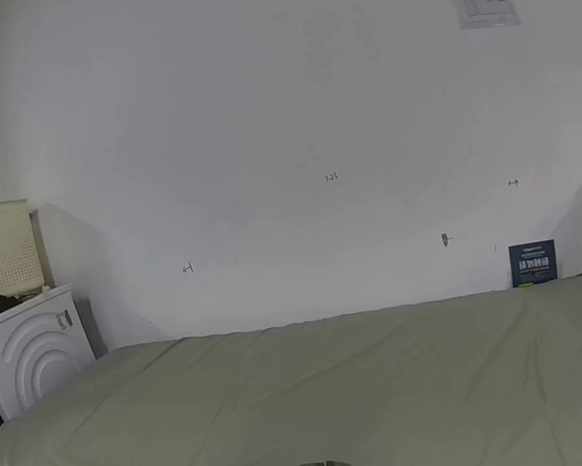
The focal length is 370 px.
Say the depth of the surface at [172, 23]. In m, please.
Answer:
1.34
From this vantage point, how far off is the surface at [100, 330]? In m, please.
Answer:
1.63
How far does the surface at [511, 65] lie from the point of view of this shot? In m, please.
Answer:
1.04
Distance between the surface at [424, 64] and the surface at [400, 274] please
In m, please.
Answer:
0.73
